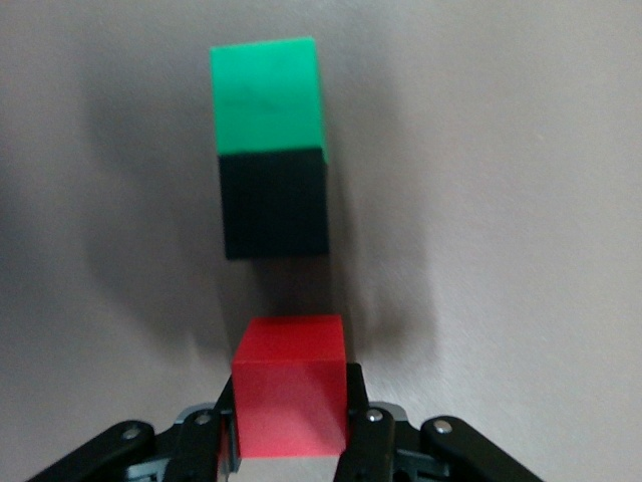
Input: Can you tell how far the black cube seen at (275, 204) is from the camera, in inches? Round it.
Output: Approximately 5 inches.
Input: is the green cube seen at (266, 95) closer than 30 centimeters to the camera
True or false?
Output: True.
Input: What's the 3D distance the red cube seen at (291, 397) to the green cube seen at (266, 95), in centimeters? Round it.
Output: Approximately 10 centimeters.
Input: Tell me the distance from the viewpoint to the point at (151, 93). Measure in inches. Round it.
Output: Approximately 6 inches.
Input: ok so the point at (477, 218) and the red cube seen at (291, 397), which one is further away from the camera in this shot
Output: The point at (477, 218).
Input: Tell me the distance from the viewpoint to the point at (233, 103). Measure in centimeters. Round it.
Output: Approximately 13 centimeters.
